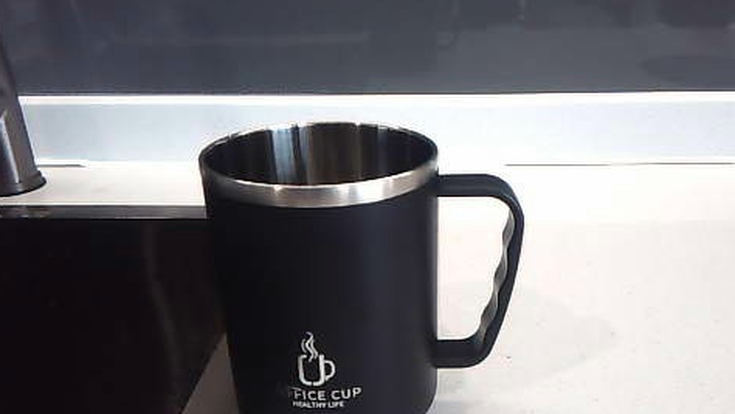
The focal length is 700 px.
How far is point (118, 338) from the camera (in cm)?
50.4
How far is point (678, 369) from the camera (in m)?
0.320
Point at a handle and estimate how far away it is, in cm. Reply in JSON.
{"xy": [455, 352], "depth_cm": 28.1}
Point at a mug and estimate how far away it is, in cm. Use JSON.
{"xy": [321, 210], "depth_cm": 21.7}
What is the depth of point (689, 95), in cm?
58.8
